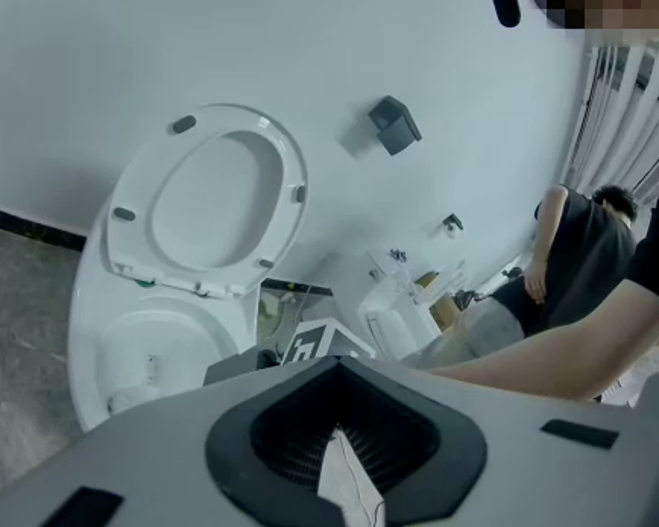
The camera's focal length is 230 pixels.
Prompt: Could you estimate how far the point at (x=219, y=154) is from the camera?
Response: 37.3 cm

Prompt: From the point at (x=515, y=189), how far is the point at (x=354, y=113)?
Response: 179.0 cm

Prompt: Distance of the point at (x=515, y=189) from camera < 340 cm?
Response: yes

